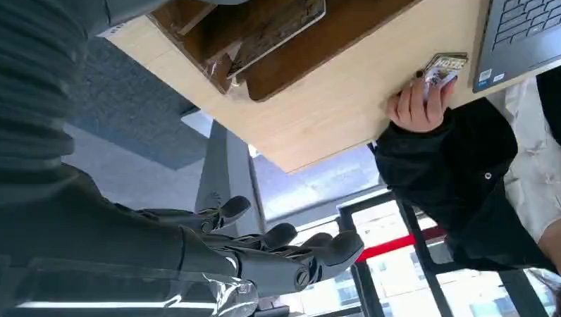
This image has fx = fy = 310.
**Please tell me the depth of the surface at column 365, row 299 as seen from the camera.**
324.2 cm

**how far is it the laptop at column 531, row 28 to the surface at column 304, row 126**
33.4 cm

